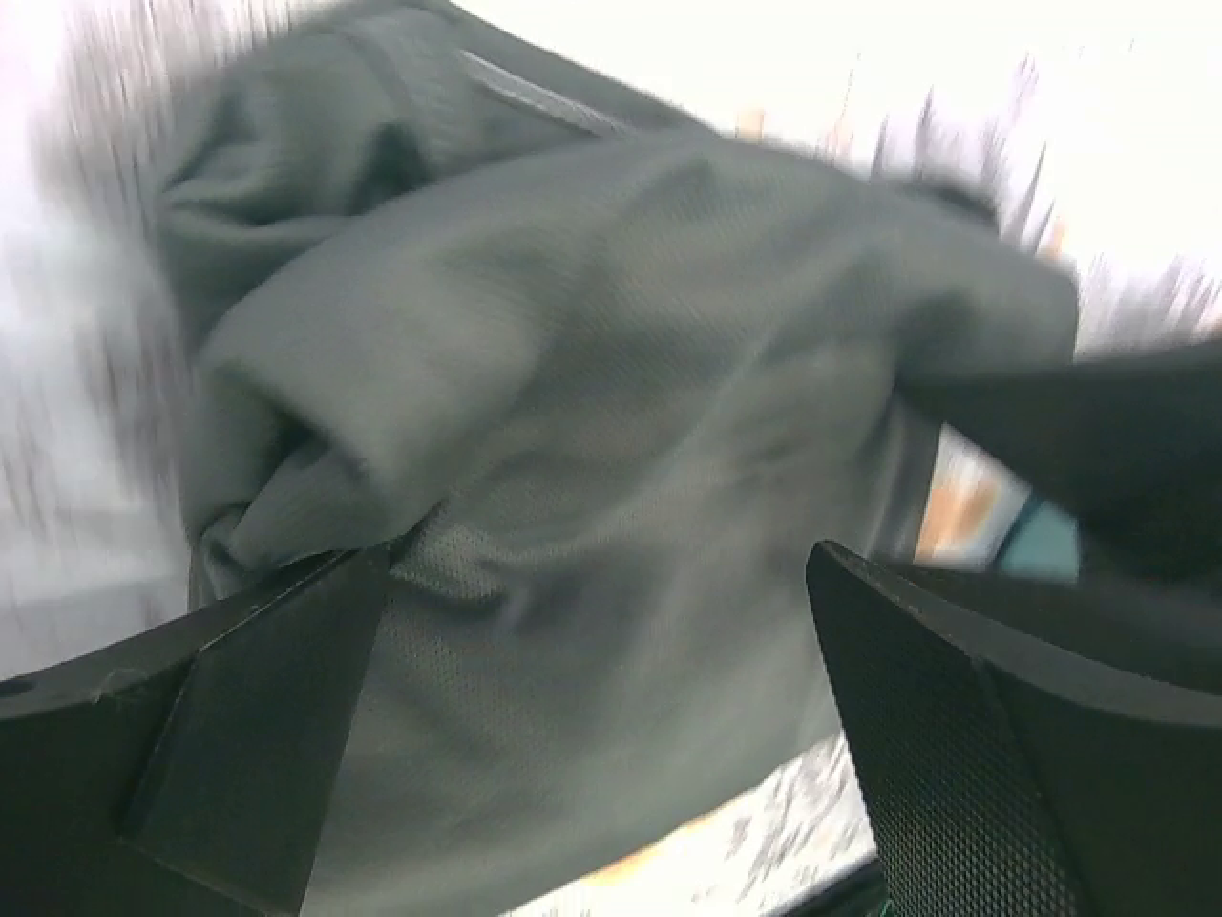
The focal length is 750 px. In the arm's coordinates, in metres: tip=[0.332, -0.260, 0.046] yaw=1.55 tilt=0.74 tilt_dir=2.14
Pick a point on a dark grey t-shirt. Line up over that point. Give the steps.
Dark grey t-shirt: pixel (571, 421)
Spot straight below the gripper: (535, 514)
Error right in the picture ≈ 0.008 m
Error up in the picture ≈ 0.021 m
Picture right, in the arm's axes = (cos(yaw), sin(yaw)) = (cos(1.55), sin(1.55)) = (0.021, 1.000)
Picture up, in the arm's axes = (-sin(yaw), cos(yaw)) = (-1.000, 0.021)
Move = error right × picture right + error up × picture up = 0.008 × (0.021, 1.000) + 0.021 × (-1.000, 0.021) = (-0.021, 0.008) m
Goal = tip + move = (0.332, -0.260) + (-0.021, 0.008) = (0.311, -0.252) m
Length of the move = √((-0.021)² + 0.008²) = 0.022 m
Lined up to begin with (within 0.02 m)? 0.022 ≥ 0.02, so no
